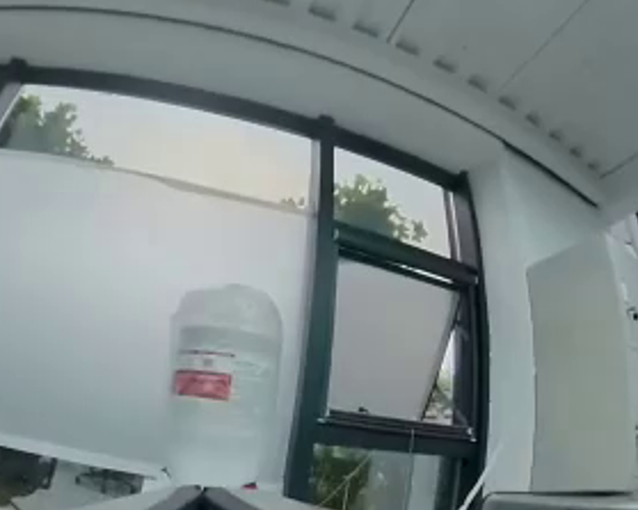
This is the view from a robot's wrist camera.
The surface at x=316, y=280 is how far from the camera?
1.42m
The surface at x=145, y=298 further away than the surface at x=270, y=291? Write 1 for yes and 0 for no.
0
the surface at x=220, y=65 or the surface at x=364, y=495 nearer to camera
The surface at x=364, y=495
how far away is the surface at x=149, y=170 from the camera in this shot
1.41m
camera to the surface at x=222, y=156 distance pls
1.59m
